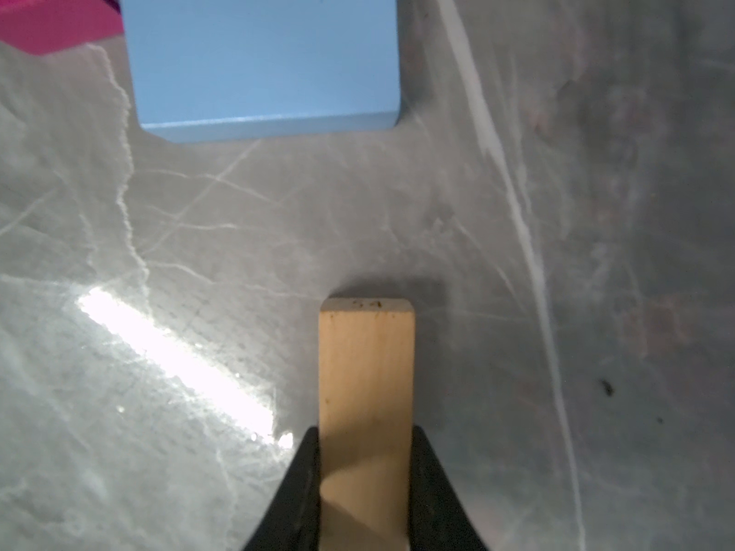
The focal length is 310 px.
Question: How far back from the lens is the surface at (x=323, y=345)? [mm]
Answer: Its depth is about 75 mm.

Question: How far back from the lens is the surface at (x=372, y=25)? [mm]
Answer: It's roughly 68 mm from the lens.

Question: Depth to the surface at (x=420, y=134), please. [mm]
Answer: Depth: 88 mm.

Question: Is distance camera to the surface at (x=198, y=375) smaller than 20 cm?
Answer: yes

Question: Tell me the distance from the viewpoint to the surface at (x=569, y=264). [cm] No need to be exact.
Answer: About 10 cm.

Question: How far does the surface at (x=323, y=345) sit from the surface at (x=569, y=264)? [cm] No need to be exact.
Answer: About 8 cm.

